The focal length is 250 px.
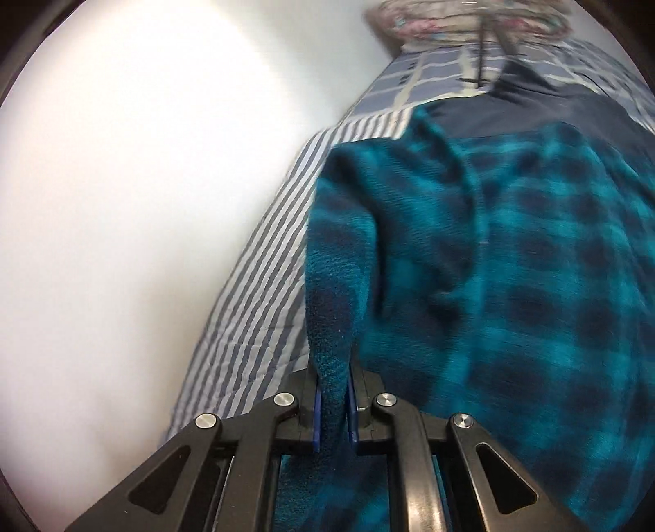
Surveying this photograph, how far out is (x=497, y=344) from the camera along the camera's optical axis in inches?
5.09

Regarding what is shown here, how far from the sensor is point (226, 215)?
381mm

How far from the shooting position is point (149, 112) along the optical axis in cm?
23.1

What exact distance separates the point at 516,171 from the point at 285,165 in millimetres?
382

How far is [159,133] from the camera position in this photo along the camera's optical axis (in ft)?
0.84

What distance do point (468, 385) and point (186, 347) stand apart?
0.40 m

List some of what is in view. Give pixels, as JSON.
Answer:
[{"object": "teal-and-navy plaid fleece garment", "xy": [511, 294]}]

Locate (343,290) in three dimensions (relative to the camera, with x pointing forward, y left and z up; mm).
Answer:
(111, -7, -3)

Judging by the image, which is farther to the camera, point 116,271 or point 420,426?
point 116,271

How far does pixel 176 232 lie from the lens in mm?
322

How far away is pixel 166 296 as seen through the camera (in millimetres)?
326

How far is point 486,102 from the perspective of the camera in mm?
225

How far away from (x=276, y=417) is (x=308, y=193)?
31.1 centimetres

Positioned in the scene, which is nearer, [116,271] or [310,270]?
[310,270]

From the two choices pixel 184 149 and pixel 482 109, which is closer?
pixel 482 109

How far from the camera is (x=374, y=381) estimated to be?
0.09 metres

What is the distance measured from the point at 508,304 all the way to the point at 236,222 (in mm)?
398

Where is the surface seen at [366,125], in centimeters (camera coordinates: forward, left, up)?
(35.3, -6.5, 26.5)
